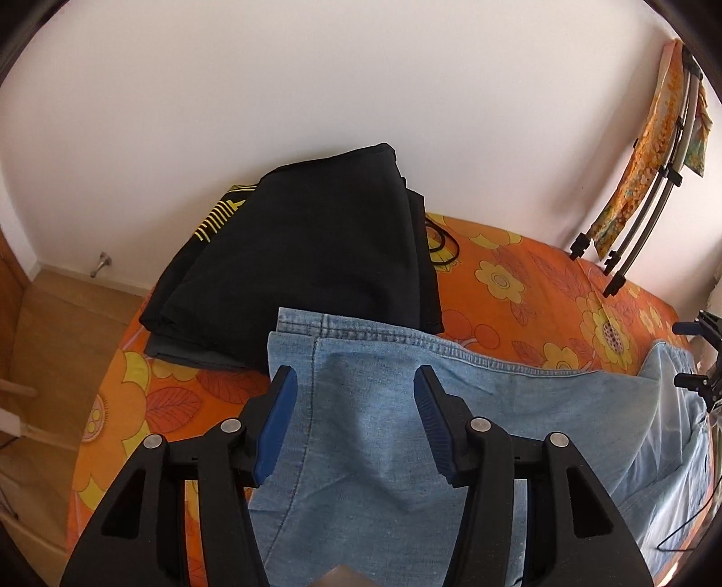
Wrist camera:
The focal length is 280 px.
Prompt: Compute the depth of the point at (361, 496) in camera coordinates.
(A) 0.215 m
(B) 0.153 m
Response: (B)

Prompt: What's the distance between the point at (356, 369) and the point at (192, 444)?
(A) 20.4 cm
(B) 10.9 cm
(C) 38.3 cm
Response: (B)

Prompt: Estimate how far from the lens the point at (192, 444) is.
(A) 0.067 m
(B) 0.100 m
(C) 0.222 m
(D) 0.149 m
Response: (A)

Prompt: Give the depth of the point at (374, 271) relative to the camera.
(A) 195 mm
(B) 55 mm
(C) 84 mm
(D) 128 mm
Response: (A)

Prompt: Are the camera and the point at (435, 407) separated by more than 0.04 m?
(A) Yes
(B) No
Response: (A)

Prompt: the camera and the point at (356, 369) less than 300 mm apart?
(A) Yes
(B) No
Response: (A)

